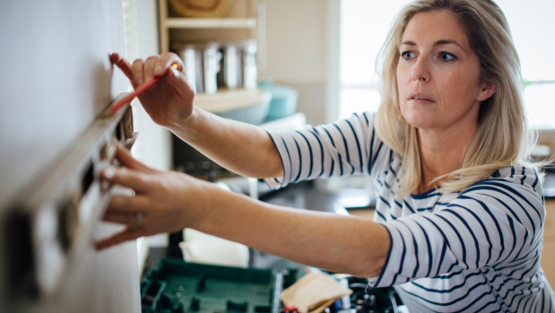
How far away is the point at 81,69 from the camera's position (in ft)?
2.06

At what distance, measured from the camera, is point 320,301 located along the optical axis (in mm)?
1350

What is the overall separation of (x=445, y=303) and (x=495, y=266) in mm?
164

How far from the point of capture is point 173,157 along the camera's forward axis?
9.78ft

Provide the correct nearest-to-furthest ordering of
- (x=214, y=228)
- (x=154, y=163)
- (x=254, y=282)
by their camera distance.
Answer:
(x=214, y=228)
(x=254, y=282)
(x=154, y=163)

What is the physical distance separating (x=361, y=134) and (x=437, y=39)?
0.35m

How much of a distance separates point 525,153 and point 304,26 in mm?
2307

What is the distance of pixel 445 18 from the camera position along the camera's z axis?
1.04m

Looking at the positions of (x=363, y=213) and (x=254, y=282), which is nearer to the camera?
(x=254, y=282)

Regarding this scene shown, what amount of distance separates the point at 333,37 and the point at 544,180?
1562 mm

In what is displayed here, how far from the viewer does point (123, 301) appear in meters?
0.85

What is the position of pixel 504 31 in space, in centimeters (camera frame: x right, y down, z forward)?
(50, -27, 103)

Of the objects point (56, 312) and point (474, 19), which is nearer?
point (56, 312)

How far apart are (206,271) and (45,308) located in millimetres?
1094

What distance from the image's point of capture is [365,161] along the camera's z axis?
1.31 m

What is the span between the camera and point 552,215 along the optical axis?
7.99 feet

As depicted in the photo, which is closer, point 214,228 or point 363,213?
point 214,228

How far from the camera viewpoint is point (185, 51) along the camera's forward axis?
2.39m

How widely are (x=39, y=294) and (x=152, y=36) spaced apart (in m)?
2.10

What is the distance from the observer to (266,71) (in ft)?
10.8

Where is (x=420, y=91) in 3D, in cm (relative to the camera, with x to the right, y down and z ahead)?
(32, -14, 105)

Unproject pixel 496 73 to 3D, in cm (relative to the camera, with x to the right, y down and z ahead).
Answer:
(49, -19, 105)

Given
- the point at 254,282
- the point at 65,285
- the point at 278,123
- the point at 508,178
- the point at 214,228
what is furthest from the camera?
the point at 278,123
